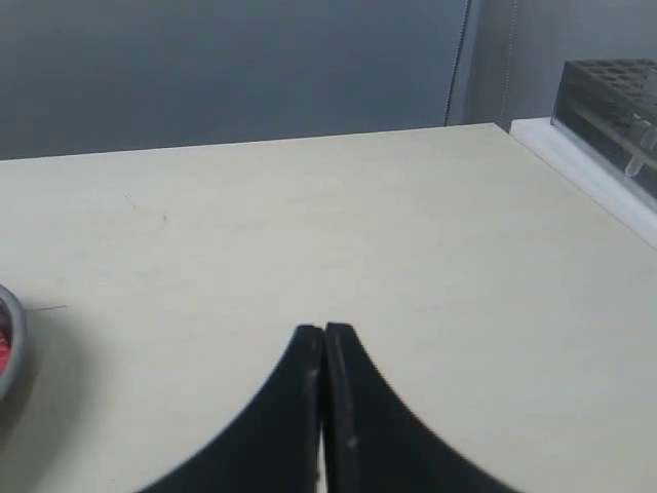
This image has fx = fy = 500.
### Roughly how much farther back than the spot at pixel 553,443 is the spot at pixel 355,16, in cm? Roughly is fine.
About 56 cm

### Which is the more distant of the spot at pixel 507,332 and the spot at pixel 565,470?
The spot at pixel 507,332

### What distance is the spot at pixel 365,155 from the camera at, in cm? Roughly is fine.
About 64 cm

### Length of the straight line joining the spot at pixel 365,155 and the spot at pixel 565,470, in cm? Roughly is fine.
About 42 cm

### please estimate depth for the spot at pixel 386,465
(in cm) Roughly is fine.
About 6 cm

